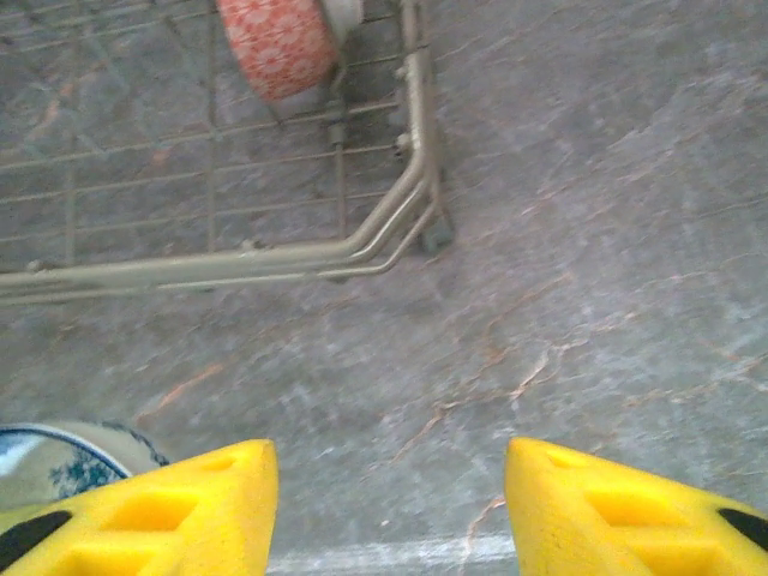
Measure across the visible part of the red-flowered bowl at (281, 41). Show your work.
Real size: about 4.7 cm
Edge pixels: (236, 54), (325, 24)
Size in the image = sqrt((325 - 236)^2 + (54 - 24)^2) = 94 px
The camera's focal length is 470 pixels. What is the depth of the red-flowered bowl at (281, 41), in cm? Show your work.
Depth = focal length * real size / size in the image = 470 * 4.7 / 94 = 23.5 cm
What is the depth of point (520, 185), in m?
0.303
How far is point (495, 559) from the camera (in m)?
0.280
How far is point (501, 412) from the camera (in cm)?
28.9
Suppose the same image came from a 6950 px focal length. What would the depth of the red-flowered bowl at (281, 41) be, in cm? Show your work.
Depth = focal length * real size / size in the image = 6950 * 4.7 / 94 = 347.5 cm
